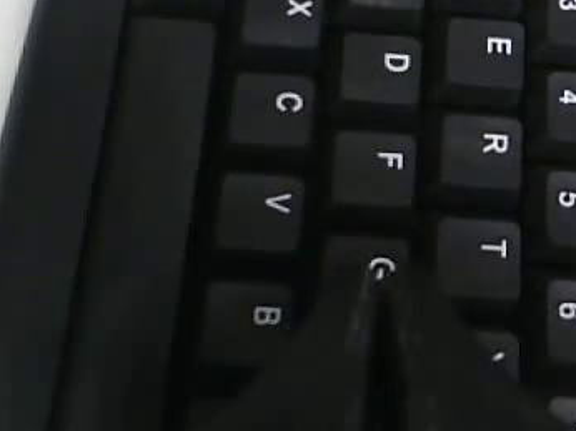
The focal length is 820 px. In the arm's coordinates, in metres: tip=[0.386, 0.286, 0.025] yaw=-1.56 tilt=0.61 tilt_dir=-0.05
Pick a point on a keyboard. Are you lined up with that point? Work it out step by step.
Keyboard: pixel (383, 19)
Where the gripper would land, going straight down: (373, 363)
Gap right in the picture: about 0.001 m
Gap up in the picture: about 0.063 m
Picture right, in the arm's axes = (cos(yaw), sin(yaw)) = (cos(-1.56), sin(-1.56)) = (0.011, -1.000)
Picture up, in the arm's axes = (-sin(yaw), cos(yaw)) = (1.000, 0.011)
Move = gap right * picture right + gap up * picture up = 0.001 * (0.011, -1.000) + 0.063 * (1.000, 0.011) = (0.063, 0.000) m
New position = tip + move = (0.386, 0.286) + (0.063, 0.000) = (0.449, 0.286) m
Length of the move = sqrt(0.063^2 + 0.000^2) = 0.063 m
Lined up (within 0.02 m)? 0.063 >= 0.02, so no
